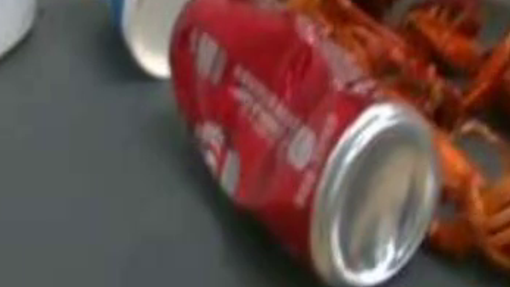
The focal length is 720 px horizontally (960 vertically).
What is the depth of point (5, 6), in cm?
42.9
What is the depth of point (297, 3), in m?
0.42
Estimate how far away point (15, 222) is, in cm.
30.7
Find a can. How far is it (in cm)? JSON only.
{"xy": [325, 156], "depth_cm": 23.8}
